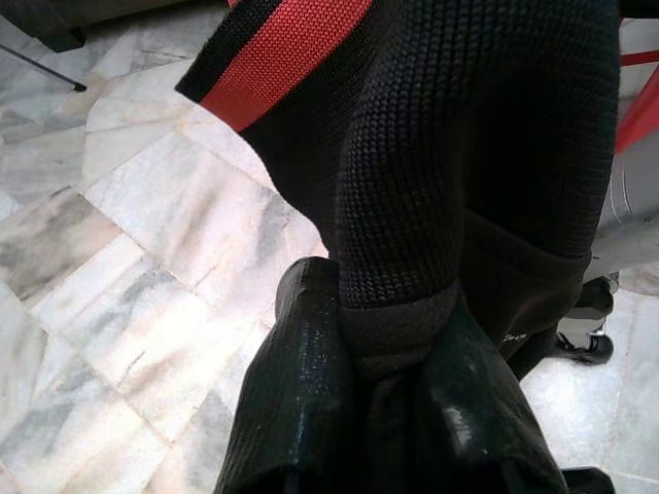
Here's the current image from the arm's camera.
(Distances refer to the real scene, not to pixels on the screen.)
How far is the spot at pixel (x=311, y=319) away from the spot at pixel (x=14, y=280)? ~137.3 centimeters
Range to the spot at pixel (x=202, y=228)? ~106.5 centimeters
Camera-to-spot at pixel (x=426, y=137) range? ~5.7 centimeters
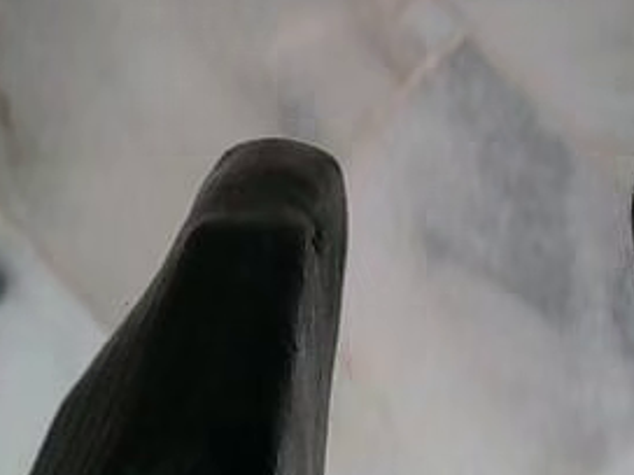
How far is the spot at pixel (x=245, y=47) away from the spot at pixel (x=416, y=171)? ~15.1 centimeters
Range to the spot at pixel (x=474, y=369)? ~64.4 centimeters
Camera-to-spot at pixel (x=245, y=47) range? ~66.9 centimeters
